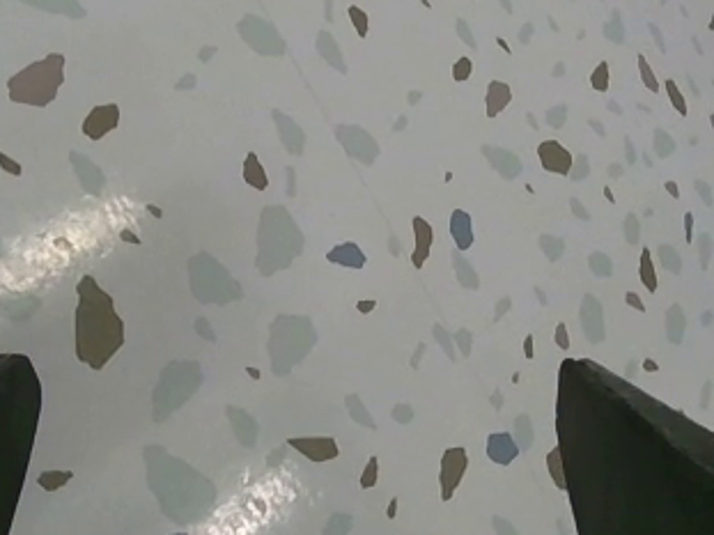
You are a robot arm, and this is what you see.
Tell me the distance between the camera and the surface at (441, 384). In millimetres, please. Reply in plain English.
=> The estimated depth of the surface at (441, 384) from the camera is 317 mm.
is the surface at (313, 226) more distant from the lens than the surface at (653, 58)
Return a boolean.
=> False
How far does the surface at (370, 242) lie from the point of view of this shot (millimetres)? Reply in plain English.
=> The picture puts the surface at (370, 242) at a depth of 311 mm.
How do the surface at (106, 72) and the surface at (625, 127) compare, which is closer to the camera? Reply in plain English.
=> Between the surface at (106, 72) and the surface at (625, 127), the lens is nearest to the surface at (106, 72).
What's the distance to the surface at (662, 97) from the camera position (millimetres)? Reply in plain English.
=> The surface at (662, 97) lies at roughly 448 mm from the camera.
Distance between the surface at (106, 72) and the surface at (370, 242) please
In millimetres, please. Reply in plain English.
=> The estimated distance from the surface at (370, 242) to the surface at (106, 72) is 105 mm.
